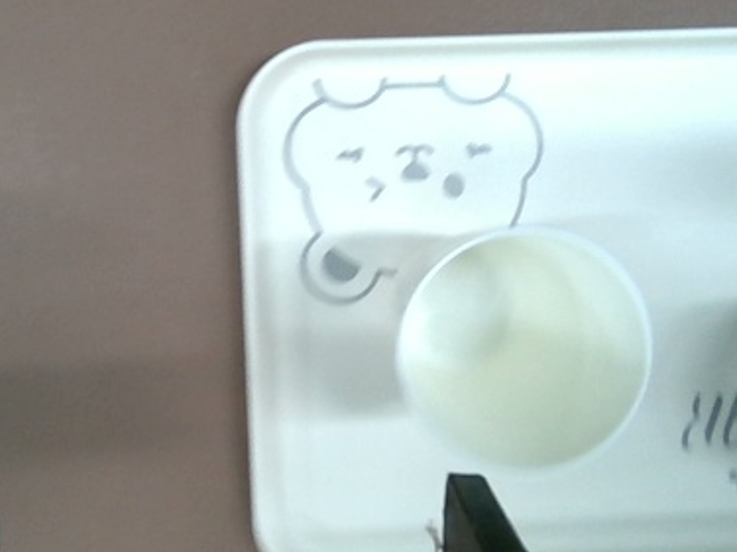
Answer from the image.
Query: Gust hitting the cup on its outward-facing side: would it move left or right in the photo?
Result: left
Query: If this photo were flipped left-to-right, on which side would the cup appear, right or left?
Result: left
